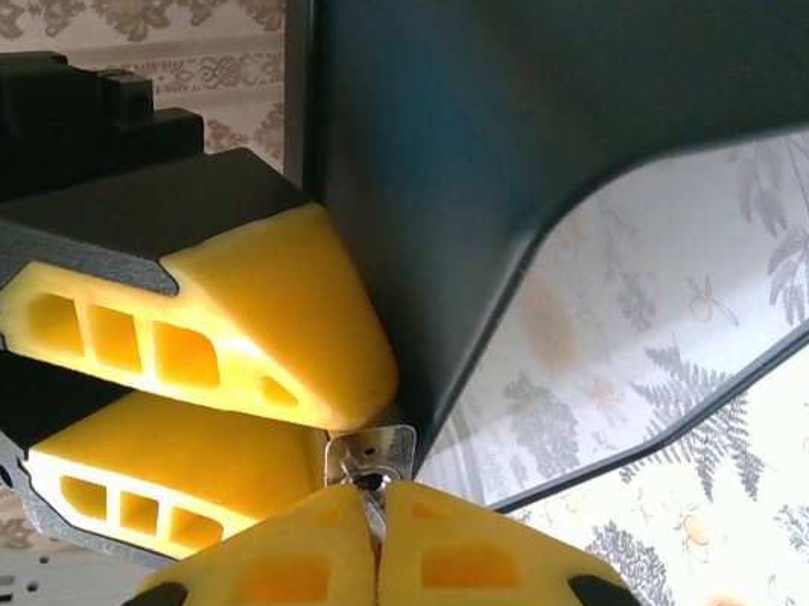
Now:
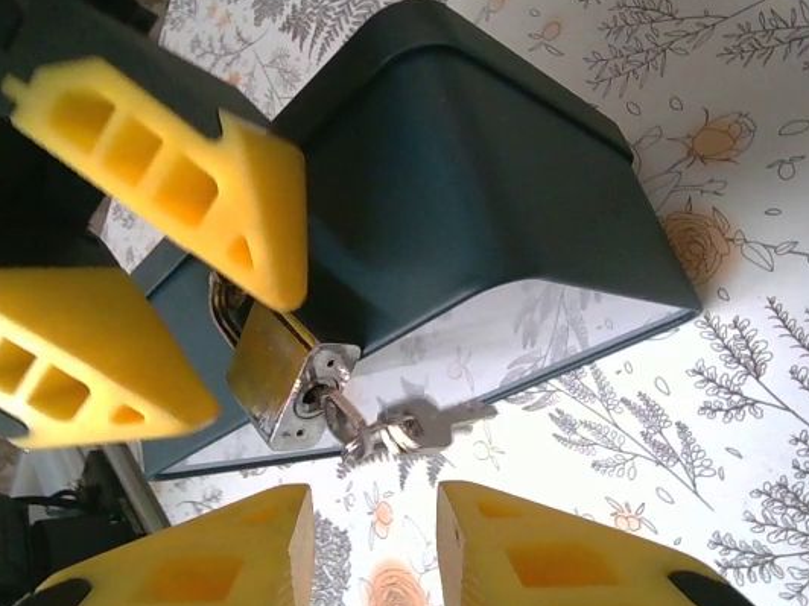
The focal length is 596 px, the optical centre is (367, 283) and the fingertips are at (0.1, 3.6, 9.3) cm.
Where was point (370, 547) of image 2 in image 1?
[690, 571]
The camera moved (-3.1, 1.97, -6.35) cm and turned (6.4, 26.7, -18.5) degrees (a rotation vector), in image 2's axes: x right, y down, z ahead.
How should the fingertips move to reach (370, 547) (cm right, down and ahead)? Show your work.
In image 1: (690, 571)
Lens distortion: small
Corrected for the turn = (690, 571) rotated by (-6.4, -26.7, 18.5) degrees = (288, 669)
Parallax in y = 669 - 547 = 122 px
Pixels from centre = 669 - 283 = 386 px
Depth = (focal length * move down - pixels from centre * move ahead) / parallax = (596 * 1.97 - 386 * (-6.35)) / 122 = (1174.12 - (-2451.1)) / 122 = 3625.22 / 122 = 29.7 cm
Right of the camera ≈ 0.1 cm
Down from the camera ≈ 13.3 cm
From the fingertips = (right, down, depth) - fingertips = (0.1, 13.3, 29.7) - (0.1, 3.6, 9.3) = (0.0, 9.7, 20.4) cm
Between the fingers? no
